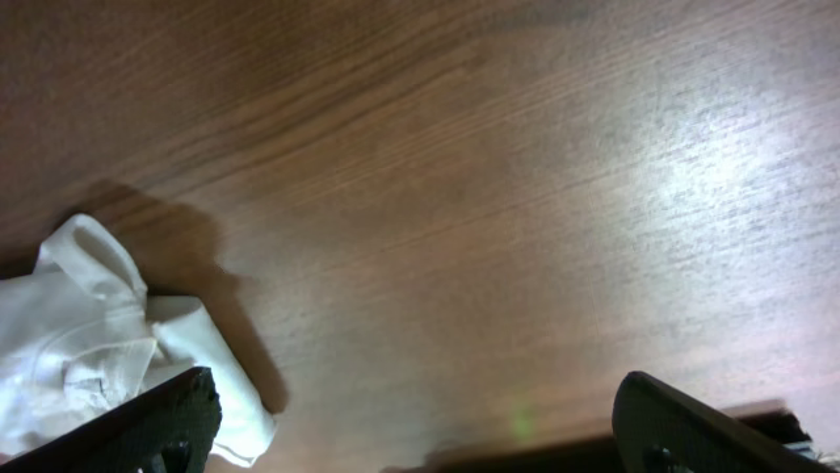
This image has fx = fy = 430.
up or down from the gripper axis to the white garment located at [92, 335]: down
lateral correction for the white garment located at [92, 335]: left
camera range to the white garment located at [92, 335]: 26 cm
